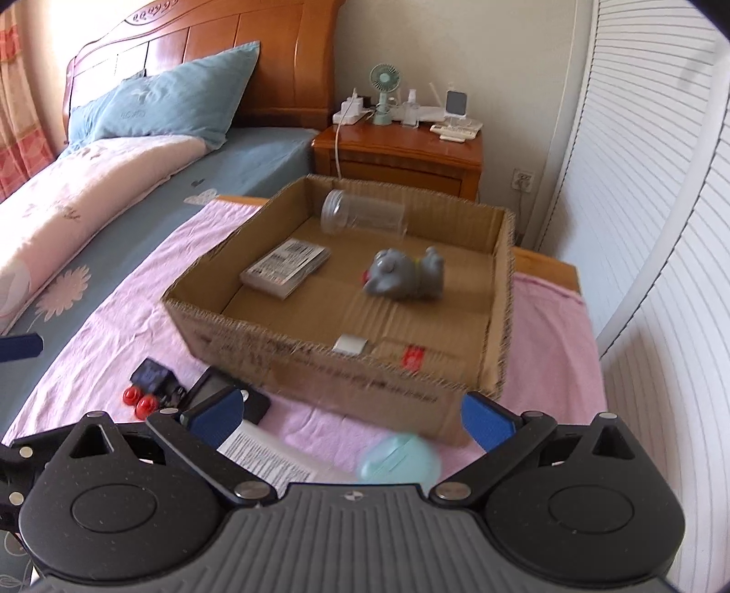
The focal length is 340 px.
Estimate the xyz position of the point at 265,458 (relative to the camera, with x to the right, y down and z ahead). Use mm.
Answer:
(-49, 80, 170)

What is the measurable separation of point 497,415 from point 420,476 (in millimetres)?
128

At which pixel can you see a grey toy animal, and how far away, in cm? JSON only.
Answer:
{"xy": [403, 273], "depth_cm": 28.6}

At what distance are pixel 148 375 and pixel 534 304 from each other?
1.274 feet

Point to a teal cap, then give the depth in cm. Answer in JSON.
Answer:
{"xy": [398, 460], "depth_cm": 21.0}

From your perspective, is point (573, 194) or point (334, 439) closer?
point (334, 439)

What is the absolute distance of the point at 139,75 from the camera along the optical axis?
971 mm

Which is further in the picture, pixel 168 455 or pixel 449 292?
pixel 449 292

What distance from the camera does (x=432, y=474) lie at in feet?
0.68

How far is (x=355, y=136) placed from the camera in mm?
885

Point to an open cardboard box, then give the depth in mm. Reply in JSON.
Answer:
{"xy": [319, 365], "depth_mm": 210}

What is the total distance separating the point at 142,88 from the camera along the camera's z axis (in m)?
0.86

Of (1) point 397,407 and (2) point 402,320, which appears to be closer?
(1) point 397,407

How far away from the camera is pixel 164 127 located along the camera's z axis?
32.92 inches

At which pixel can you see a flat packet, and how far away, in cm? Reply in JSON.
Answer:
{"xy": [286, 266], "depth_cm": 33.2}

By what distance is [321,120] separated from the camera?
3.217ft

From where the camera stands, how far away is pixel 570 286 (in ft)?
1.19

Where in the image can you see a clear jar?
[362, 218]

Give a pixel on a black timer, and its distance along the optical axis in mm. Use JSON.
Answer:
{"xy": [209, 383], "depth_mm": 266}

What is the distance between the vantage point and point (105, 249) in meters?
0.56

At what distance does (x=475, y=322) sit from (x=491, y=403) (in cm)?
19.3

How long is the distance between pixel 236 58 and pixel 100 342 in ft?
3.42

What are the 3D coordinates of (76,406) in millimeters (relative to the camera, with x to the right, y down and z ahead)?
(-278, 93, 246)
